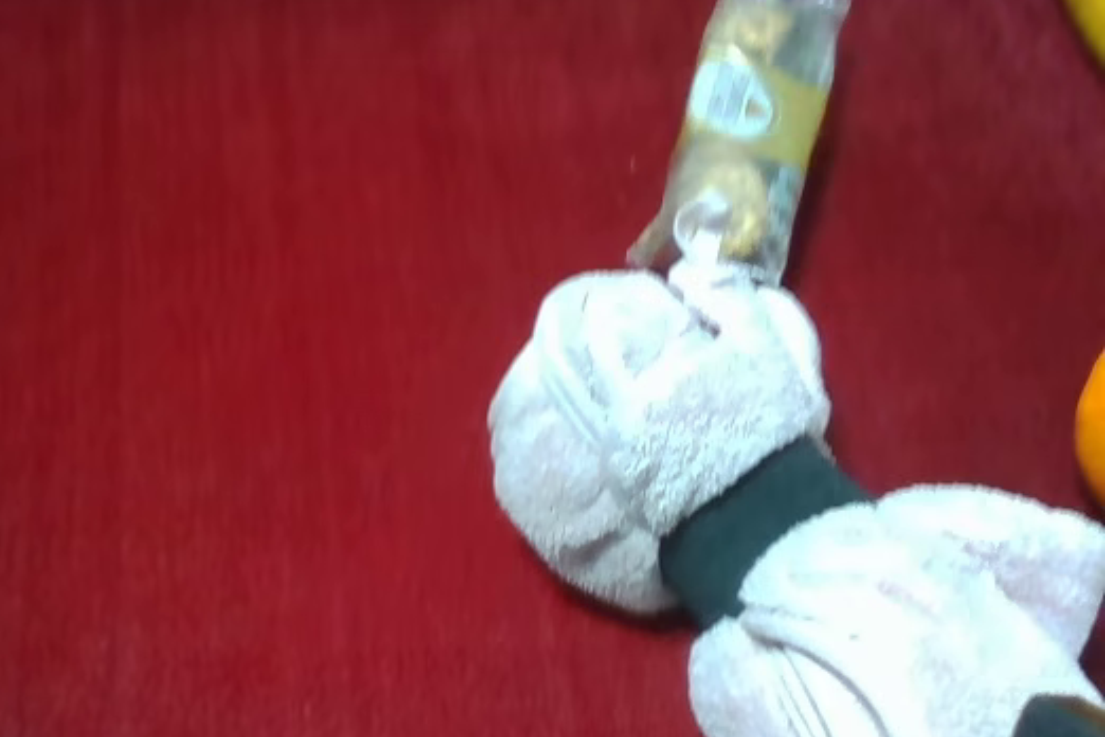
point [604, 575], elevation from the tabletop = 0.028 m
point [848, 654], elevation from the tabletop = 0.083 m
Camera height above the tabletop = 0.366 m
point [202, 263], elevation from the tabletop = 0.000 m
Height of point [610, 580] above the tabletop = 0.027 m
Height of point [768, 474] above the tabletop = 0.071 m
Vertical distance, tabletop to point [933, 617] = 0.085 m
